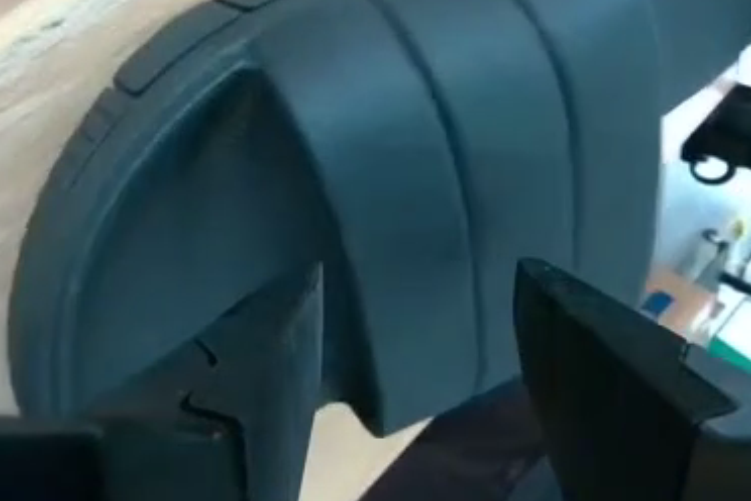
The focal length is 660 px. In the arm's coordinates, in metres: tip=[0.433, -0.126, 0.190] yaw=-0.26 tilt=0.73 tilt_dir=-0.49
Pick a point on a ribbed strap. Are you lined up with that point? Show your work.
Ribbed strap: at (473, 192)
Where the gripper would land if lowered straight down: (235, 161)
Gap right in the image ≈ 0.025 m
Gap up in the image ≈ 0.004 m
Image right, in the arm's axes = (cos(yaw), sin(yaw)) = (cos(-0.26), sin(-0.26)) = (0.966, -0.257)
Image up, in the arm's axes = (-sin(yaw), cos(yaw)) = (0.257, 0.966)
Move = gap right × image right + gap up × image up = 0.025 × (0.966, -0.257) + 0.004 × (0.257, 0.966) = (0.025, -0.003) m
Target = tip + move = (0.433, -0.126) + (0.025, -0.003) = (0.458, -0.129) m
Distance to move = √(0.025² + (-0.003)²) = 0.025 m
Lined up (within 0.02 m)? 0.025 ≥ 0.02, so no
